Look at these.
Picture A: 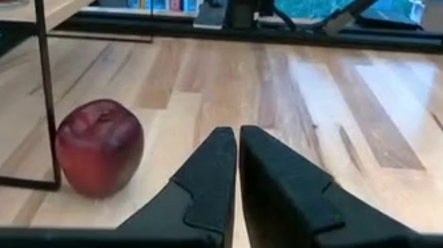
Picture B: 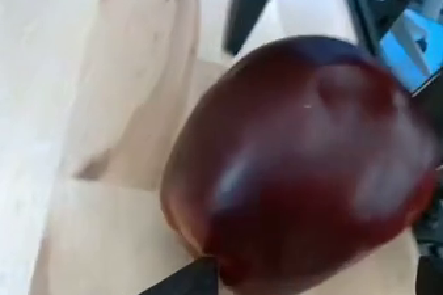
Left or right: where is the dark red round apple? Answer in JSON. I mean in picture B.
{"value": "right"}
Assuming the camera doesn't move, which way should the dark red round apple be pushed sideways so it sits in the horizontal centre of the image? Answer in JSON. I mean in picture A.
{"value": "right"}
